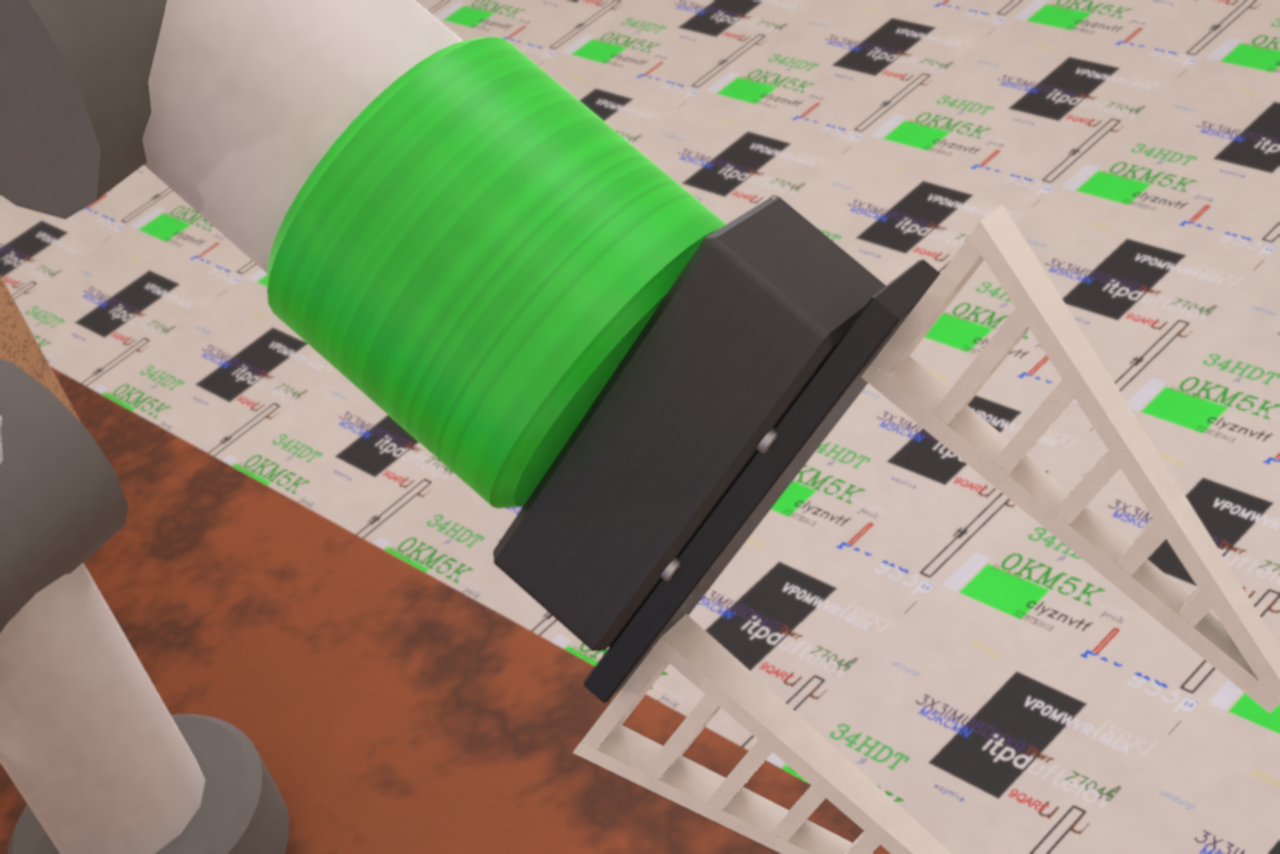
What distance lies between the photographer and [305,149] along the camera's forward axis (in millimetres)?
376

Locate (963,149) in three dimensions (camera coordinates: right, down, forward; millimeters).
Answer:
(325, -279, 2179)

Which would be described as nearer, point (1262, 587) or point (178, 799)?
point (178, 799)

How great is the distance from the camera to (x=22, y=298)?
2458 mm

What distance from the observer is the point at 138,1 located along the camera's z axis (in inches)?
14.84

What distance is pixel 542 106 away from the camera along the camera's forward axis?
1.245 feet

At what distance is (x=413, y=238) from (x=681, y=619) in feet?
0.305

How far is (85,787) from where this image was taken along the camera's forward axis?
729mm

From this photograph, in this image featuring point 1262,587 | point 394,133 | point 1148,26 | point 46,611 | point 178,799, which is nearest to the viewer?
point 394,133

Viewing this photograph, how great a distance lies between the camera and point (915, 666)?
164.4 centimetres

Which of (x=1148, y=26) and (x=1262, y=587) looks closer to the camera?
(x=1262, y=587)

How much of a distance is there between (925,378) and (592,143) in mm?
71

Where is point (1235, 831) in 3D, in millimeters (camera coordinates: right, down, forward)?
(398, 271, 1449)

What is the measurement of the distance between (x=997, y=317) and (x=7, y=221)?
4.204 ft

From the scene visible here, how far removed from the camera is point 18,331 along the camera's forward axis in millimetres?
934

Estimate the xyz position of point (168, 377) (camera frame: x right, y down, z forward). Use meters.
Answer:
(-0.489, -0.051, 2.245)

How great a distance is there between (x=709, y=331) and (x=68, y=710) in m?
0.414

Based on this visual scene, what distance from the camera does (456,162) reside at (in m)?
0.368

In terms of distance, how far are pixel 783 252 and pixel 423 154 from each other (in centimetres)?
6.3

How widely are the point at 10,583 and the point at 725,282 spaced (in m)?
0.381

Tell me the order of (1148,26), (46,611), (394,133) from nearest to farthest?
1. (394,133)
2. (46,611)
3. (1148,26)

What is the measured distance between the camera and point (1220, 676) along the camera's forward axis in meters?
1.556
